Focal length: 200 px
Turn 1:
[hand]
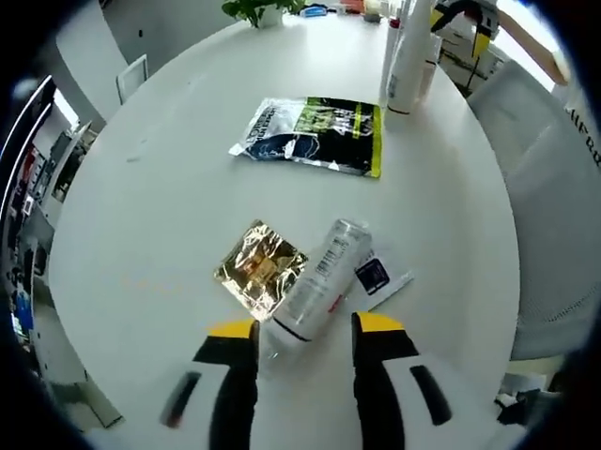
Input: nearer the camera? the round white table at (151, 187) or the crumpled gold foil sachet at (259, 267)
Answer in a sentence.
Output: Checking the round white table at (151, 187) against the crumpled gold foil sachet at (259, 267), the one with less depth is the crumpled gold foil sachet.
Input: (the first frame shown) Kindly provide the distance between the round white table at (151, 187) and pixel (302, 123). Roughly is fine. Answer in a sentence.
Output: Measured in 3D, the distance from the round white table at (151, 187) to pixel (302, 123) is 214 millimeters.
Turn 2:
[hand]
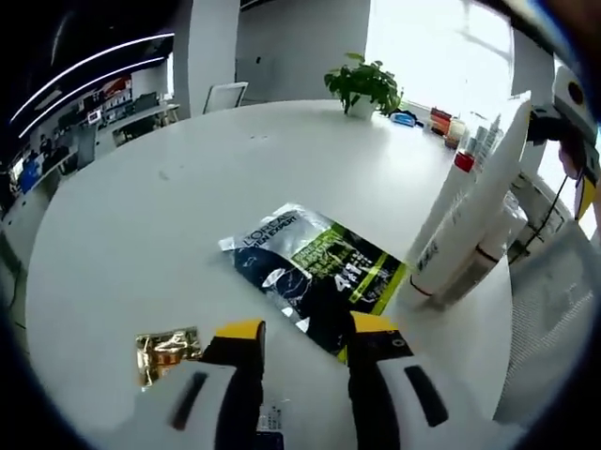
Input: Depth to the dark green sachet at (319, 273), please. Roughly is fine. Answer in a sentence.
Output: The dark green sachet at (319, 273) appears at a camera distance of 175 millimeters.
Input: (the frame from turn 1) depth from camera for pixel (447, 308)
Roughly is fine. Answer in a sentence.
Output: Pixel (447, 308) has a depth from the camera of 124 millimeters.
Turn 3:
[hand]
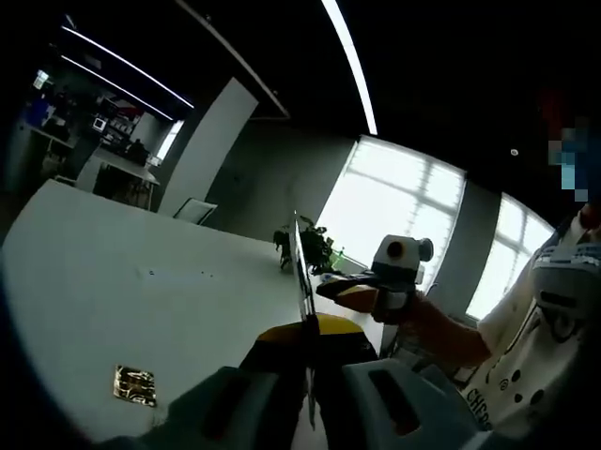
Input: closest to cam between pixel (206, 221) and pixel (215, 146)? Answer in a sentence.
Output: Depth-wise, of pixel (206, 221) and pixel (215, 146), the nearer is pixel (215, 146).
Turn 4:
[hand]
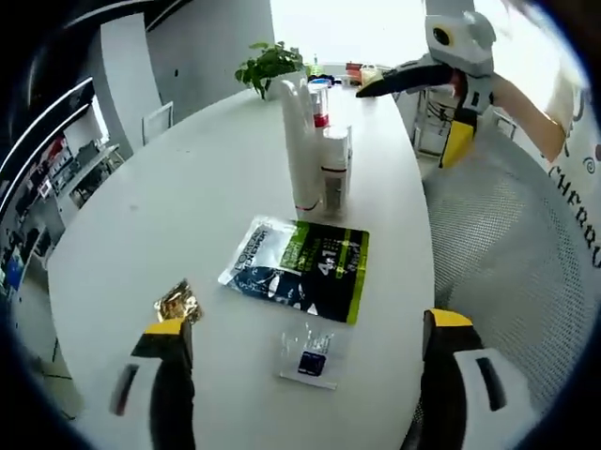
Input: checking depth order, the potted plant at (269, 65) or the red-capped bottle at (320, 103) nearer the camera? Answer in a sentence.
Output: Measured from the camera, the closer of the potted plant at (269, 65) and the red-capped bottle at (320, 103) is the red-capped bottle.
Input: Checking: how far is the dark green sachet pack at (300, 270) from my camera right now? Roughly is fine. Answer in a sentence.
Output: The dark green sachet pack at (300, 270) is at a depth of 218 millimeters.
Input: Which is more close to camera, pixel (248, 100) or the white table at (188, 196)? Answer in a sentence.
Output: Of the white table at (188, 196) and pixel (248, 100), the one nearer the lens is the white table at (188, 196).
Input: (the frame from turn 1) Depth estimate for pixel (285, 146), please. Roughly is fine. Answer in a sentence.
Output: Looking through the camera, pixel (285, 146) is about 197 millimeters away.
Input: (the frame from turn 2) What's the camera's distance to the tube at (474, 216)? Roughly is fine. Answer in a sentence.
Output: The distance between the lens and the tube at (474, 216) is 79 millimeters.
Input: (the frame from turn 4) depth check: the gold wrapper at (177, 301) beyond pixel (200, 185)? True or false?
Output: false
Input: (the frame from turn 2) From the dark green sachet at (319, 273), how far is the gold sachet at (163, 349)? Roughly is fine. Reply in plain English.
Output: Straight-line distance, the dark green sachet at (319, 273) to the gold sachet at (163, 349): 154 millimeters.
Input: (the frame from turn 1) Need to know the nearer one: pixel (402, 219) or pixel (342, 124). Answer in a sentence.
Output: Of pixel (402, 219) and pixel (342, 124), the one in front from the camera's view is pixel (402, 219).
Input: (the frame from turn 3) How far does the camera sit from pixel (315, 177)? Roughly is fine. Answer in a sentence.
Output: The distance from the camera to pixel (315, 177) is 2872 millimeters.
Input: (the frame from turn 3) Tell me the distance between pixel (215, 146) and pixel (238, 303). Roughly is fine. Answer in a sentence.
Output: The distance separating pixel (215, 146) and pixel (238, 303) is roughly 2685 millimeters.
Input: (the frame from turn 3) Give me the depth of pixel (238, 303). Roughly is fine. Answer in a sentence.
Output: Measured from the camera, pixel (238, 303) is 530 millimeters away.
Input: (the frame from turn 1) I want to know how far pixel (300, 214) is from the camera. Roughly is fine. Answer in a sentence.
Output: The range from the camera to pixel (300, 214) is 169 millimeters.
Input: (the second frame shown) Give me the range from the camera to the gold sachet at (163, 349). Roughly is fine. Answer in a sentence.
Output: The gold sachet at (163, 349) sits 103 millimeters from the camera.
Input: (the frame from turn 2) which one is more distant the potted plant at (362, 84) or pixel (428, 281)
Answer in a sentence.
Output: Of the pair the potted plant at (362, 84) and pixel (428, 281), the one farther out is the potted plant at (362, 84).
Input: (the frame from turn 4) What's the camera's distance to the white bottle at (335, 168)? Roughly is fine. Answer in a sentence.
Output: The camera is separated from the white bottle at (335, 168) by 206 millimeters.
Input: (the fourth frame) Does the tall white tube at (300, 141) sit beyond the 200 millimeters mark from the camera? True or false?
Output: false
